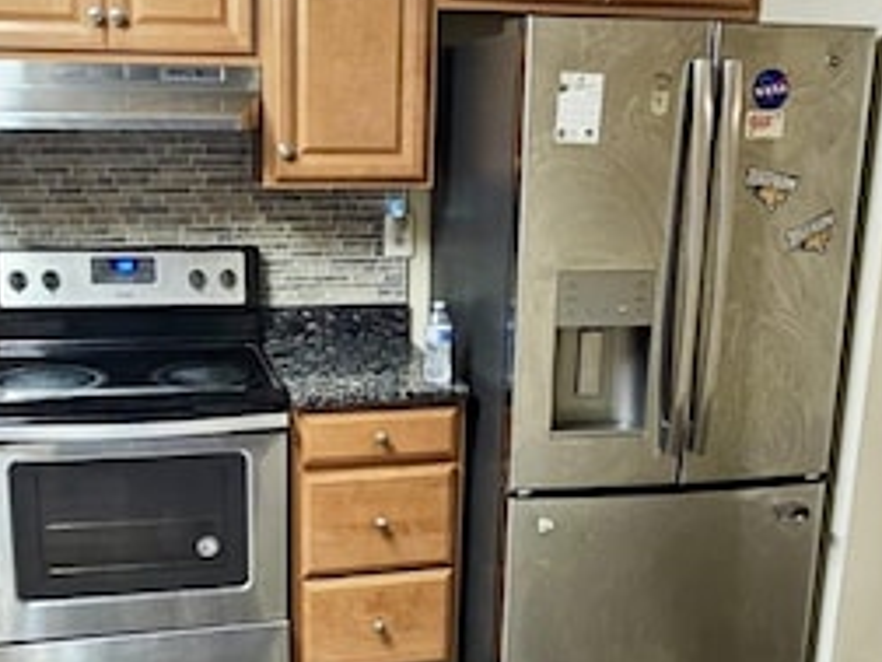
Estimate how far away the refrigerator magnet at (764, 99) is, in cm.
239.3
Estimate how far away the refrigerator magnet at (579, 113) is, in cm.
234.0
